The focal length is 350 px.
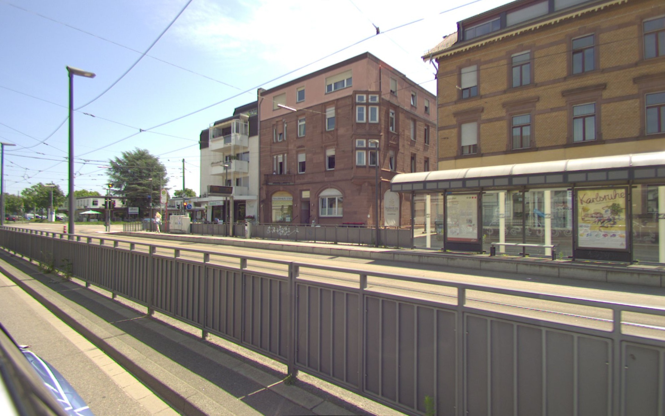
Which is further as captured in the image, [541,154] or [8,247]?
[541,154]

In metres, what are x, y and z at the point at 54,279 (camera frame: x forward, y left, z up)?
(7.71, 6.09, -1.58)

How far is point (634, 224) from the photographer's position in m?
9.81

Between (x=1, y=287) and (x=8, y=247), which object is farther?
(x=8, y=247)

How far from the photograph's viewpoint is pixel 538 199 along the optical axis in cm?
2015

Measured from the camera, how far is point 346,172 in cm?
2908

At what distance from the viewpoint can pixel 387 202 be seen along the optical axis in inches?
1186

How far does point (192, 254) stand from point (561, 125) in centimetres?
2061

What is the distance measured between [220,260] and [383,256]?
626 centimetres

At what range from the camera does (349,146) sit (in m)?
28.8

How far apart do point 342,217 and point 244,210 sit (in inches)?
535

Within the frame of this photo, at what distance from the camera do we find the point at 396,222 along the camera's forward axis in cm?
3137

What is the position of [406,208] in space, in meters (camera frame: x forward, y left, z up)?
(32.52, -7.43, -0.13)

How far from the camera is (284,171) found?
113ft

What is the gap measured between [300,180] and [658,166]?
26763mm

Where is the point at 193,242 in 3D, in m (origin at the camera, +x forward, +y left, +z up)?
(21.81, 8.44, -2.16)

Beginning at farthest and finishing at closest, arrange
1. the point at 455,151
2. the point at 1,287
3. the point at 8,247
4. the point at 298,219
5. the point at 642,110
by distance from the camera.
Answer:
the point at 298,219
the point at 455,151
the point at 642,110
the point at 8,247
the point at 1,287

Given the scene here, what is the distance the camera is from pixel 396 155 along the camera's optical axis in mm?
31197

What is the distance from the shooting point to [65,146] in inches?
304

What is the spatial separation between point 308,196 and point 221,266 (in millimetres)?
20559

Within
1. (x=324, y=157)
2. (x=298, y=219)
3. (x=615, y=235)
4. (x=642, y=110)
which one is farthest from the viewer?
(x=298, y=219)

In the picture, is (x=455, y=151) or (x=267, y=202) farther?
(x=267, y=202)

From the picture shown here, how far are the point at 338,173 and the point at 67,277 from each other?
23.6m
